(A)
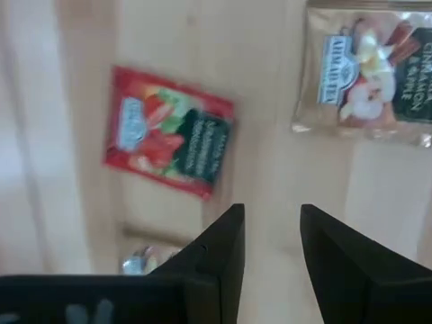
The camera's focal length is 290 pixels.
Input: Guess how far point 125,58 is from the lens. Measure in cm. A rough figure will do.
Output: ~18 cm.
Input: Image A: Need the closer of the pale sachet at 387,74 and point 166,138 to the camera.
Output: The pale sachet at 387,74.
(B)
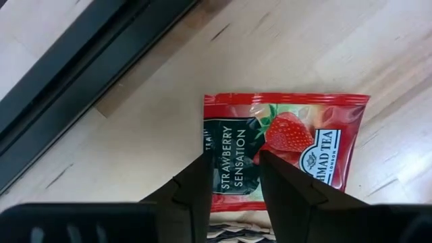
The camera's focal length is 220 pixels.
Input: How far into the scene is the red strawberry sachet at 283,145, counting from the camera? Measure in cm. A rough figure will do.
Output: ~10 cm.
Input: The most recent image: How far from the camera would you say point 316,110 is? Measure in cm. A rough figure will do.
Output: ~10 cm.
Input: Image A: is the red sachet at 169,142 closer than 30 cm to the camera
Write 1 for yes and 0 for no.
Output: 1
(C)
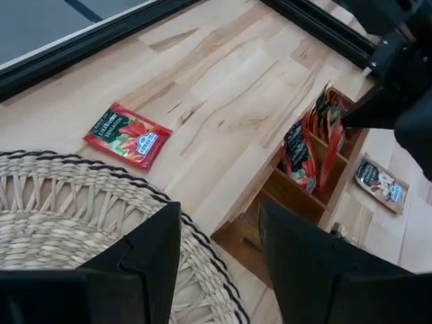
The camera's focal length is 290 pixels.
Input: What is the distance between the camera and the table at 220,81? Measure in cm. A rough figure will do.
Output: ~41 cm.
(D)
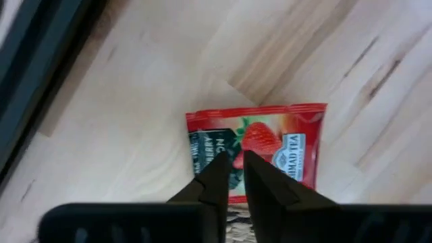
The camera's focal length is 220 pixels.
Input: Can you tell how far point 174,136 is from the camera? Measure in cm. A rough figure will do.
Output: ~13 cm.
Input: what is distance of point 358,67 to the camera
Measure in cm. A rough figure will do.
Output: ~12 cm.
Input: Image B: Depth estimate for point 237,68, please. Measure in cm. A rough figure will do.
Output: ~9 cm.
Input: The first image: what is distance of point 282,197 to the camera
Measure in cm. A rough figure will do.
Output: ~17 cm.
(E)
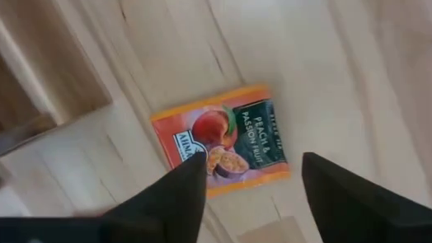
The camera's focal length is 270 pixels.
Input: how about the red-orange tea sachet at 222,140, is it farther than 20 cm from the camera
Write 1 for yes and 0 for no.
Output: 0
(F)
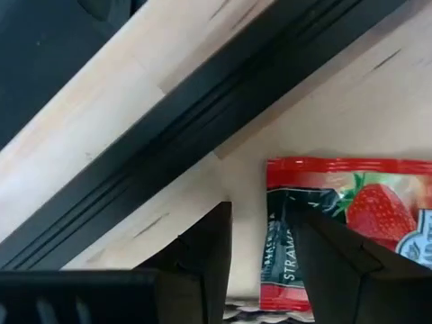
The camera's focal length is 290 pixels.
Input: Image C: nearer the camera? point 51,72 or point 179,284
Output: Point 179,284.
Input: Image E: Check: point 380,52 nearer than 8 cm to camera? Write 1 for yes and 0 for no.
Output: 0
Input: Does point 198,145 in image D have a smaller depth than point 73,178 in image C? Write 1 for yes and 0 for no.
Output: 1
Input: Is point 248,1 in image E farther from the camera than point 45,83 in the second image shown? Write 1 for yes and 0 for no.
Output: 1
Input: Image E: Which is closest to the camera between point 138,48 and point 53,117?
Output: Point 53,117.
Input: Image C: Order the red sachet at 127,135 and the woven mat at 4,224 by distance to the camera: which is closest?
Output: The woven mat.
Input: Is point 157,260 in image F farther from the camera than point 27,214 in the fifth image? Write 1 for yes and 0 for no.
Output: 0
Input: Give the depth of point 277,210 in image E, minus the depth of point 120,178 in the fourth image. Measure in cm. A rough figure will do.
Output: 5 cm.
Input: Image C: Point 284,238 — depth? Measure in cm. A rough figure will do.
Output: ~8 cm.
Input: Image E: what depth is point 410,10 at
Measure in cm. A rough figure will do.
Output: ~14 cm.
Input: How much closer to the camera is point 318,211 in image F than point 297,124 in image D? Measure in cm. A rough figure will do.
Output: 2 cm.
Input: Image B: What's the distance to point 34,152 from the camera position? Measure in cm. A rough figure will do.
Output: ~9 cm.
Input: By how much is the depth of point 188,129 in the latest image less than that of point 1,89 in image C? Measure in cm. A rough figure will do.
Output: 19 cm.
